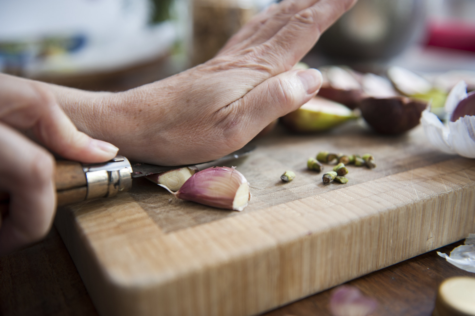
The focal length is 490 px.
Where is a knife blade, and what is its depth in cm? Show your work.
Location: (157, 168)
Endpoints: (131, 172), (254, 148)
Span in pixels = sqrt((254 - 131)**2 + (172 - 148)**2) = 125 px
Real span ~ 6.0 cm
Depth = focal length * real span / span in pixels = 490 * 6.0 / 125 = 23.5 cm
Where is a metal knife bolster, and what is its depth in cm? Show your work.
Location: (108, 178)
Endpoints: (87, 185), (131, 168)
Span in pixels = sqrt((131 - 87)**2 + (185 - 168)**2) = 47 px
Real span ~ 1.9 cm
Depth = focal length * real span / span in pixels = 490 * 1.9 / 47 = 19.8 cm
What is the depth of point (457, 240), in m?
0.226
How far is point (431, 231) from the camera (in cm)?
21.7
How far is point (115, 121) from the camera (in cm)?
23.1
